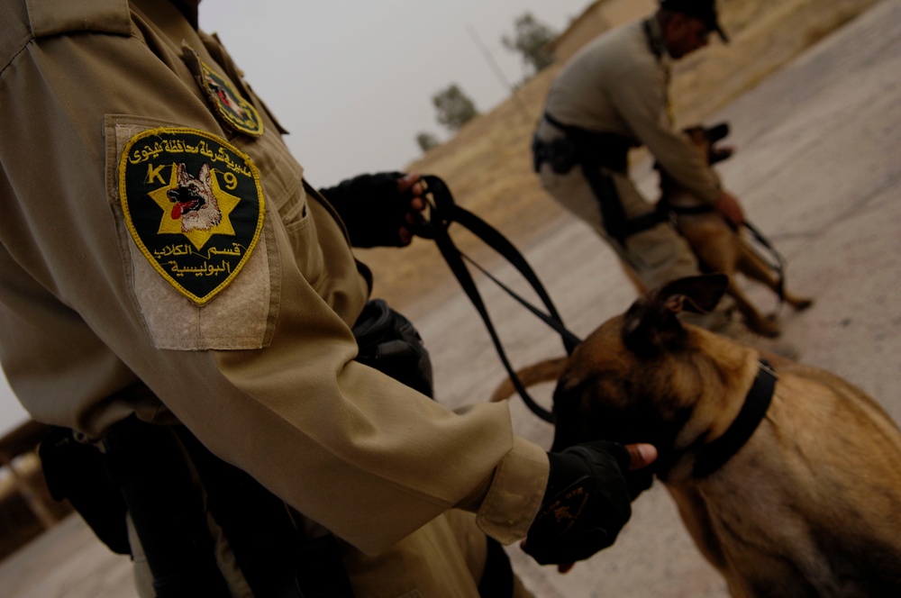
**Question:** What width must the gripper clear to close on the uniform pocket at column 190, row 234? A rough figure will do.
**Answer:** 109 mm

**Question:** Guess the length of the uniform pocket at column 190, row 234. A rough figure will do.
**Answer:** 177 mm

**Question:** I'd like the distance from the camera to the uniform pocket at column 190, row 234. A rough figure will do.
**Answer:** 541 mm

